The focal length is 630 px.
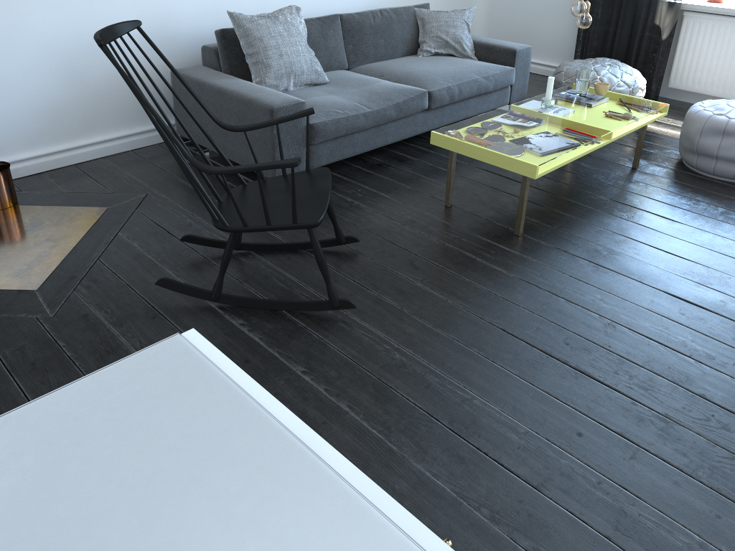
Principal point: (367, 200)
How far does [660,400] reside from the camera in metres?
2.01

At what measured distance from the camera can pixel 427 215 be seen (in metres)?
3.16

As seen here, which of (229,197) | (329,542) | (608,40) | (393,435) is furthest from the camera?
(329,542)

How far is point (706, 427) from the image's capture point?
1907mm

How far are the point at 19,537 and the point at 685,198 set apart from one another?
30.6ft

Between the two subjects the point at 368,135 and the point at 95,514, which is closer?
the point at 368,135

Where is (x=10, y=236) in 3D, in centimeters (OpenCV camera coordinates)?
(-163, 17, 288)

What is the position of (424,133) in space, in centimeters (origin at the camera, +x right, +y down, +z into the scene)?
(39, -45, 428)

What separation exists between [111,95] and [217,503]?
722 centimetres

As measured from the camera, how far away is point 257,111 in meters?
3.23

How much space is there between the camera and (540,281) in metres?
2.63

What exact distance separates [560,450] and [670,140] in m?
3.08

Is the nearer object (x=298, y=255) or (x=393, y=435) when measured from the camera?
(x=393, y=435)

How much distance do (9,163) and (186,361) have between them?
7.12 meters

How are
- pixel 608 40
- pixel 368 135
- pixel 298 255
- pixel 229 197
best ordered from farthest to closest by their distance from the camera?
1. pixel 608 40
2. pixel 368 135
3. pixel 298 255
4. pixel 229 197

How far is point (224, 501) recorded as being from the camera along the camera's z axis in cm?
898

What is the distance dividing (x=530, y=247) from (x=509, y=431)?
1.16m

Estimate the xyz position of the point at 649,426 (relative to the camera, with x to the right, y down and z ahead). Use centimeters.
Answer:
(85, 68, 191)

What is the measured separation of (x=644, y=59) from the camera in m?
5.03

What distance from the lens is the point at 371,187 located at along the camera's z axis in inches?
136

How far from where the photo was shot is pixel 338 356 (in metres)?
2.17

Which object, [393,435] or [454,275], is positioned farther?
[454,275]

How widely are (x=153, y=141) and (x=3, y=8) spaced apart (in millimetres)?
1107
